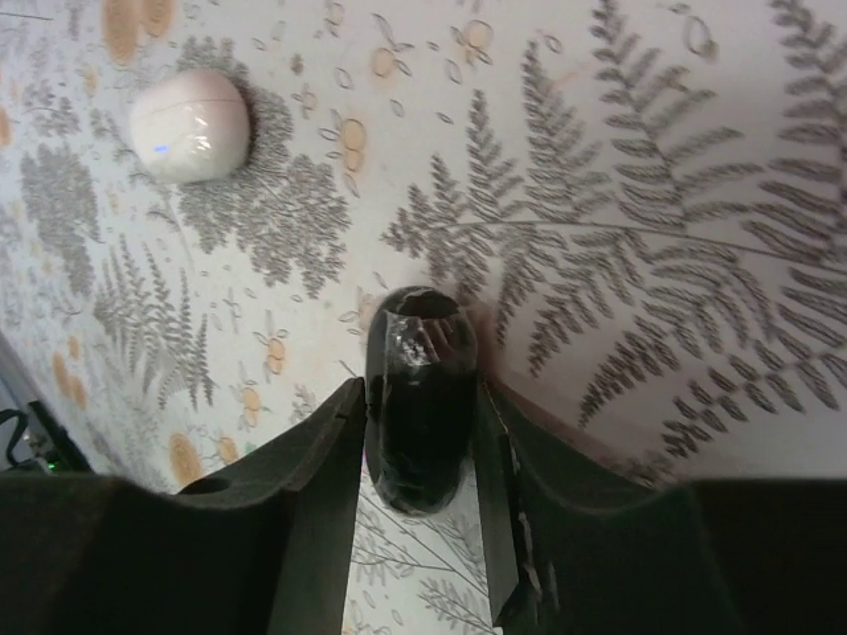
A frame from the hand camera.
Operator: Please say distance from gripper finger tip until the white charging case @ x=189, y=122. Give it in inches.
Robot: 5.1
